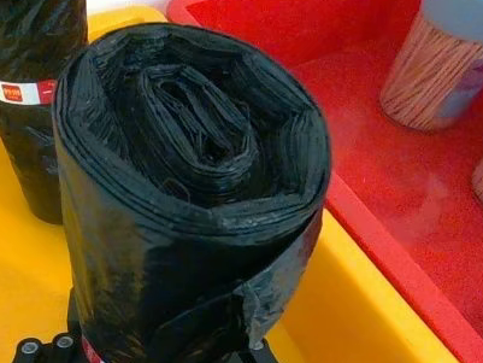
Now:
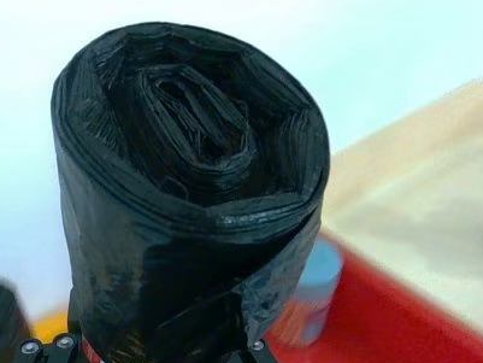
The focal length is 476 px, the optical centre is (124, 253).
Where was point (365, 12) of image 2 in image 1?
out of view
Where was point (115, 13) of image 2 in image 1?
out of view
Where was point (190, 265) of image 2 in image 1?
on the gripper
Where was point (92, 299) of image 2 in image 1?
on the gripper
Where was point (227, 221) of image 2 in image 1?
on the gripper
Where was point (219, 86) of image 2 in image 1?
on the gripper
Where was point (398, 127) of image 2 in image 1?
out of view
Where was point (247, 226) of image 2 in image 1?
on the gripper
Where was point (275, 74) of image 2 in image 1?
on the gripper
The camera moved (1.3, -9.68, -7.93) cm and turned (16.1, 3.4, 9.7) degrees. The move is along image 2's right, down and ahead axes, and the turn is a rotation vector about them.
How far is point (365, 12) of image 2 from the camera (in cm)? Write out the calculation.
Same point in image 1: out of view, so can't triangulate
Estimated depth: about 39.9 cm
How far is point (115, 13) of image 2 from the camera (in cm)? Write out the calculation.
Same point in image 1: out of view, so can't triangulate
Estimated depth: about 25.8 cm
